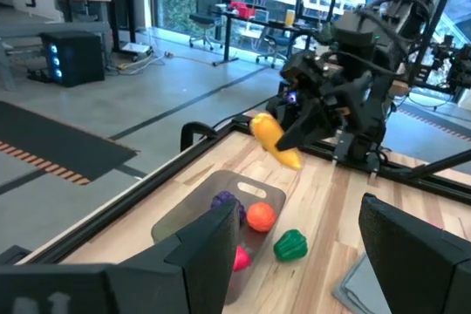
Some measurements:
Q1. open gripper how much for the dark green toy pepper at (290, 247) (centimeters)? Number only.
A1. 5.3

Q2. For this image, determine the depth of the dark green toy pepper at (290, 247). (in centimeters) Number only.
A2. 44.7

